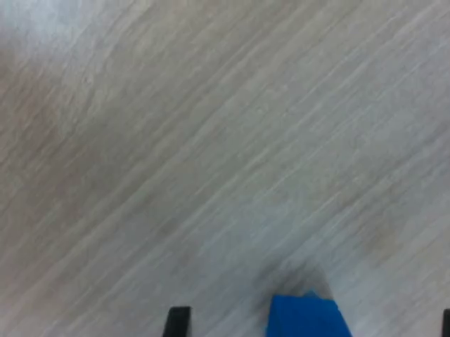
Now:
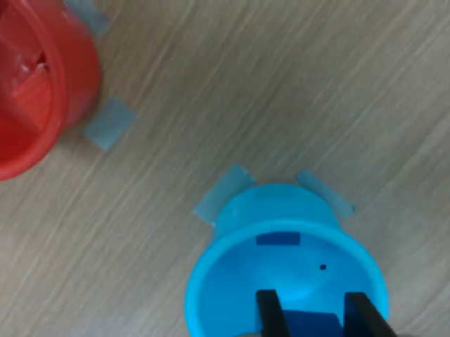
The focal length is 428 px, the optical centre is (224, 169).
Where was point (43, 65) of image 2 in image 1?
out of view
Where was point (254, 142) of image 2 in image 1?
out of view
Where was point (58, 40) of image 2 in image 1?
out of view
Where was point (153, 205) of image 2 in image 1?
out of view
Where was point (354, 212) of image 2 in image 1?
out of view
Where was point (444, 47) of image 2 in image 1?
[108, 322]
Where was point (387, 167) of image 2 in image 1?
out of view
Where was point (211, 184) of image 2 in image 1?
out of view
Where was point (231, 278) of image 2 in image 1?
out of view
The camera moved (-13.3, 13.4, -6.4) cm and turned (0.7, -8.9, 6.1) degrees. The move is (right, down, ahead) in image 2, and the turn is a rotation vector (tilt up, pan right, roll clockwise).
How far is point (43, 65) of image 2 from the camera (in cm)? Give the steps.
In image 1: out of view, so can't triangulate
Depth ~ 22.8 cm
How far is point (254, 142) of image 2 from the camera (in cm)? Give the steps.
In image 1: out of view, so can't triangulate
Depth ~ 26.3 cm
